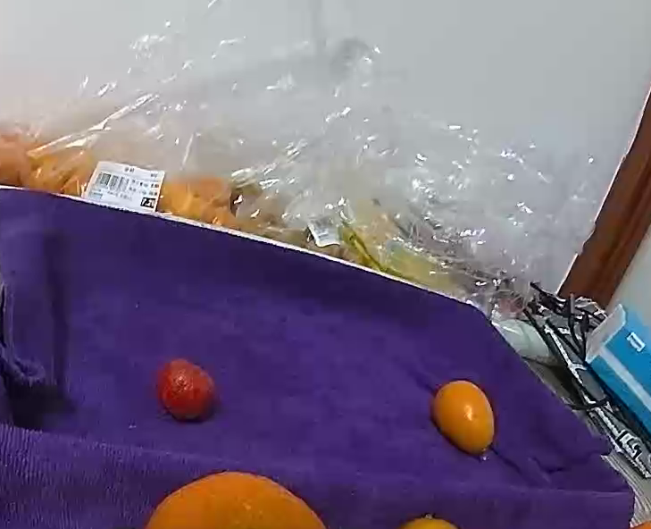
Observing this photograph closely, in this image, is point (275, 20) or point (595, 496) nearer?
point (595, 496)

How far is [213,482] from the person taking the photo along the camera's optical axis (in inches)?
4.18

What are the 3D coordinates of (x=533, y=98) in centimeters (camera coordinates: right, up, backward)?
(25.3, 21.1, -61.6)

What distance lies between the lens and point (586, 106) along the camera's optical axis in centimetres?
65.2

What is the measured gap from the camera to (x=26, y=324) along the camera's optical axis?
195 mm

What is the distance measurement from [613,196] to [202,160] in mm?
607

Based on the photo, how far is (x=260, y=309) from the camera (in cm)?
34.0

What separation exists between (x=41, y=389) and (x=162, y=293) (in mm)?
131

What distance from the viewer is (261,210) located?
42.2 centimetres

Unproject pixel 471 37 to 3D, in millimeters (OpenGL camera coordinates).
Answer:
(162, 252, -549)

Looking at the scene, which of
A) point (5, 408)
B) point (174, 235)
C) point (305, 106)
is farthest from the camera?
point (305, 106)

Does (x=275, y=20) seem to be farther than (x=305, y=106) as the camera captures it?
No

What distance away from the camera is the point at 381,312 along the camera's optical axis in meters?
0.39

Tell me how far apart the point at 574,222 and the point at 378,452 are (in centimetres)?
60.9

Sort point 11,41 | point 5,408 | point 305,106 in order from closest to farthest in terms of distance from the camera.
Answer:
point 5,408 < point 11,41 < point 305,106

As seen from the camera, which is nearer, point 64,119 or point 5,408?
point 5,408

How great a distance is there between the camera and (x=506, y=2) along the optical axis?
54.5cm

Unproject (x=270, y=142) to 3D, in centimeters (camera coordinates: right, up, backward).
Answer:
(-4.3, 10.2, -44.9)

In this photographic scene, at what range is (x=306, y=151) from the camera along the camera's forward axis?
18.17 inches

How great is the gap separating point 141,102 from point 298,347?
0.23 m

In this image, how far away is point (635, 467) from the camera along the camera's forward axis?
1.323ft

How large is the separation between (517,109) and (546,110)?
0.168 ft

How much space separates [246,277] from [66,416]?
173 mm
